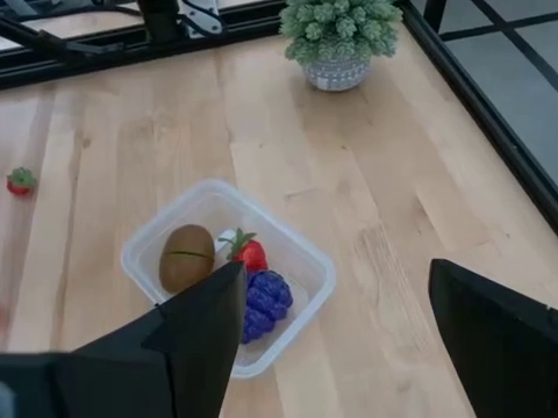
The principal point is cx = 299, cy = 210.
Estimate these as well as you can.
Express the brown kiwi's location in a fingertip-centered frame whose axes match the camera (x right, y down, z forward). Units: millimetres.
(-109, 19, 223)
